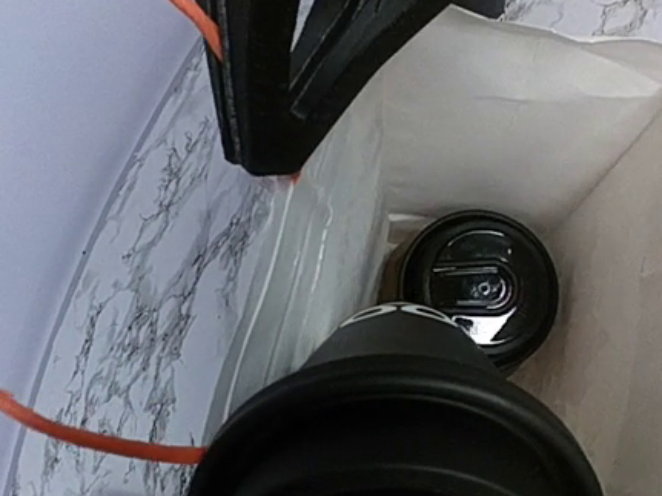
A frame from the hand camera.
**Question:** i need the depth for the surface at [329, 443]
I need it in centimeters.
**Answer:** 7.9 centimeters

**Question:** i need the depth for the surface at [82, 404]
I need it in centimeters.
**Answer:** 55.6 centimeters

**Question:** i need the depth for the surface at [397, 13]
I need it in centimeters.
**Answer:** 10.7 centimeters

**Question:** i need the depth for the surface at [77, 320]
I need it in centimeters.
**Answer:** 60.5 centimeters

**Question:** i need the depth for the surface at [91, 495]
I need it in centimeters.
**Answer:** 50.8 centimeters

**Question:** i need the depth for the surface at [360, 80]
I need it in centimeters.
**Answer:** 11.5 centimeters

